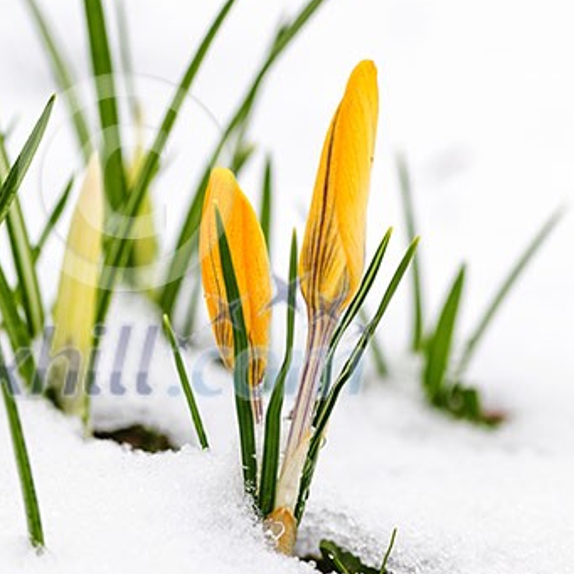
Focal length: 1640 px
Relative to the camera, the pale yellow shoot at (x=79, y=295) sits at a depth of 32 cm.
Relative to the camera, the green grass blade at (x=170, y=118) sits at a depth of 33 cm.
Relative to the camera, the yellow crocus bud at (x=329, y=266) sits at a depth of 26 cm.
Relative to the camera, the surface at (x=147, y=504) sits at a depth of 27 cm.
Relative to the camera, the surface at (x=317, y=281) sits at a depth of 26 cm.
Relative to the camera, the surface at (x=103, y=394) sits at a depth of 33 cm.
